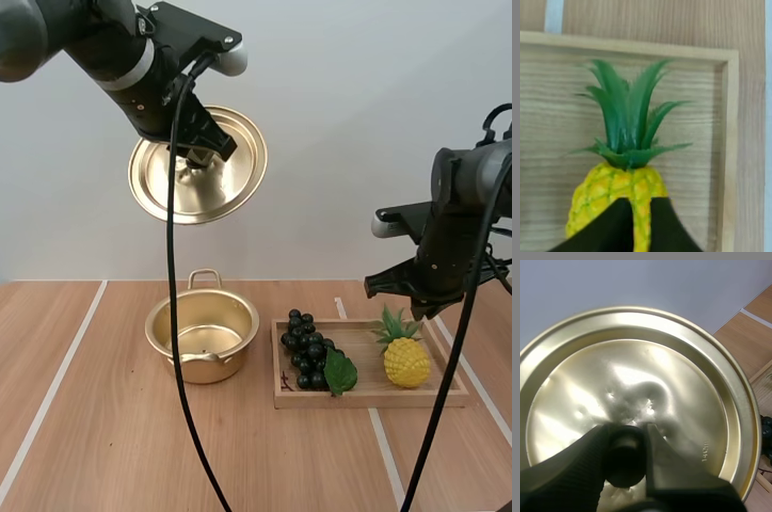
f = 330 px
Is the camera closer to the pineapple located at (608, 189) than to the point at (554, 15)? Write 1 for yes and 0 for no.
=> 1
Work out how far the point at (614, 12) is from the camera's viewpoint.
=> 244mm
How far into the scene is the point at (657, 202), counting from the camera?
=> 112mm
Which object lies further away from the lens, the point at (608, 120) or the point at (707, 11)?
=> the point at (707, 11)
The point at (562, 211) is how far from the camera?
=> 225mm
